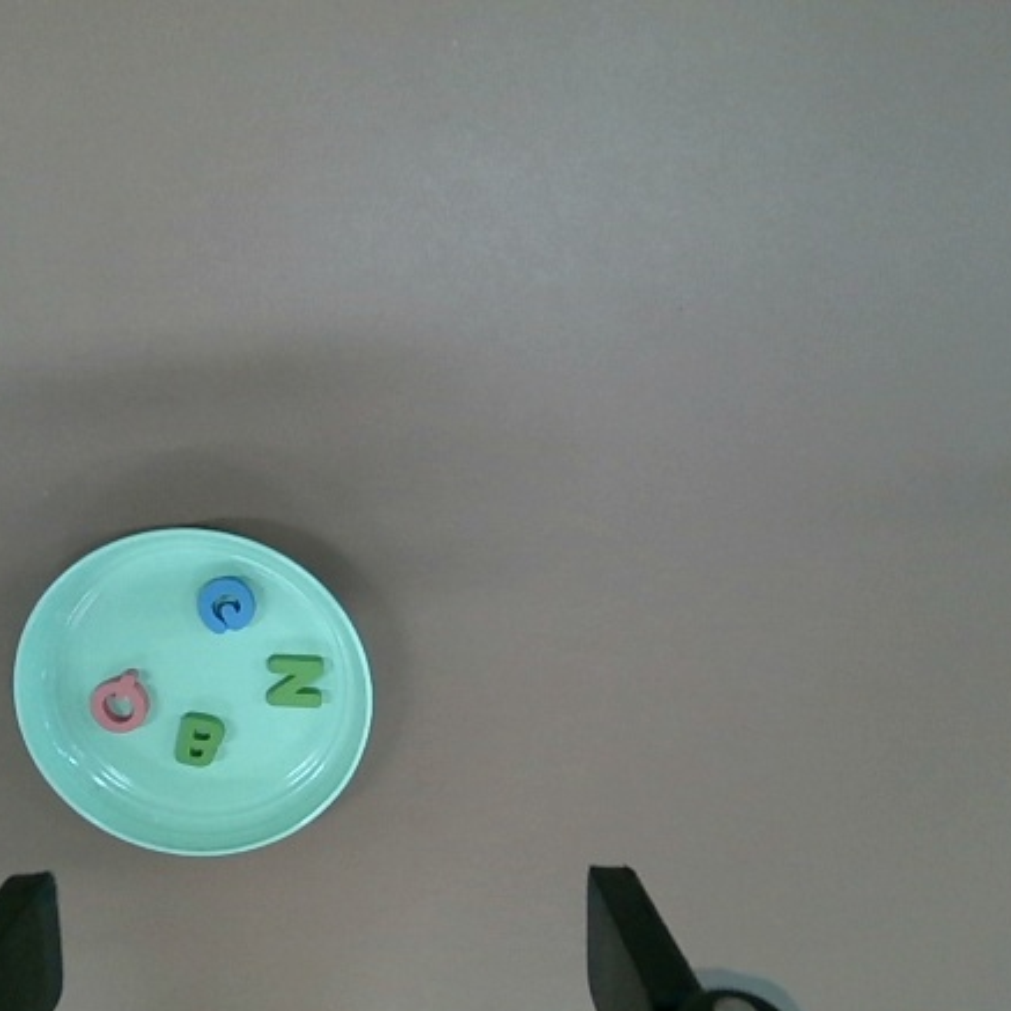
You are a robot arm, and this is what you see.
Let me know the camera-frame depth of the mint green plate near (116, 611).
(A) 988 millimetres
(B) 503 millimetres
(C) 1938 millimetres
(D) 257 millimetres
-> B
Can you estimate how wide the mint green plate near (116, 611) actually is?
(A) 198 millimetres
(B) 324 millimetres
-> A
